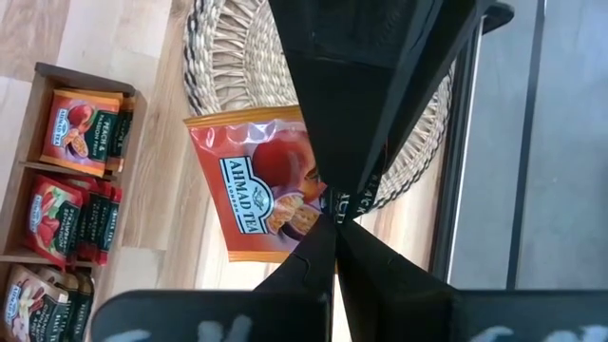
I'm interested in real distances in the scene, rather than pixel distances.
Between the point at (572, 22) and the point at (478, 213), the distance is 1.561 m.
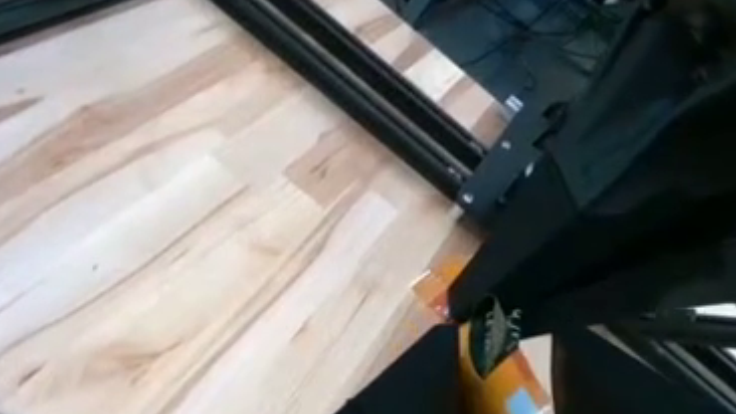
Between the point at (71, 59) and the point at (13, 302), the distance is 0.198 m.
